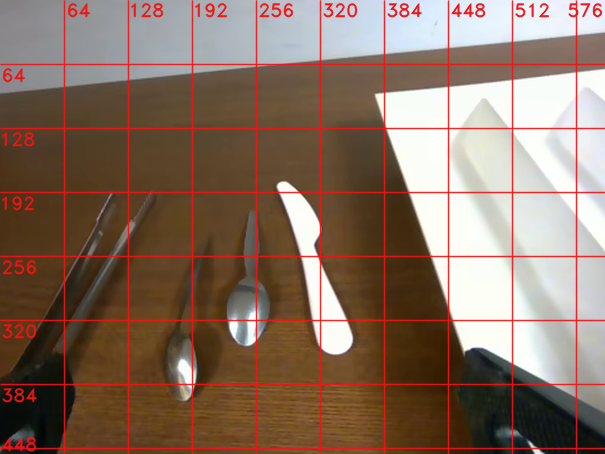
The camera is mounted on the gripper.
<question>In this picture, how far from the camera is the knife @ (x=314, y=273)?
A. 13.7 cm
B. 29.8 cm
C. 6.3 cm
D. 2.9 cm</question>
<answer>B.</answer>
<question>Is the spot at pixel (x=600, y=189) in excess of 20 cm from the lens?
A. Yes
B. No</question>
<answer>A.</answer>
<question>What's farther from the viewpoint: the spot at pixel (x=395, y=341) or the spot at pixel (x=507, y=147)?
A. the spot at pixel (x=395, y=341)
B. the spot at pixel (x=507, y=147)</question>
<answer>B.</answer>
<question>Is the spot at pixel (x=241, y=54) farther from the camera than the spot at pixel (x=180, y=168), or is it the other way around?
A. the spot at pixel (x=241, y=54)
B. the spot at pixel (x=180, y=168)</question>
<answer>A.</answer>
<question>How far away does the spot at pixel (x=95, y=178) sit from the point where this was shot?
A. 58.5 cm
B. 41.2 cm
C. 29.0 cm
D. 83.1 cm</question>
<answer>B.</answer>
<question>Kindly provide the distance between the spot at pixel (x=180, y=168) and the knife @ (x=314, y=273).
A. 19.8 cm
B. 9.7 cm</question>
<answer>A.</answer>
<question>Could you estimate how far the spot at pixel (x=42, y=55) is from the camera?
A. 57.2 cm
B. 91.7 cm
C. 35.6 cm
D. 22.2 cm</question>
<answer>A.</answer>
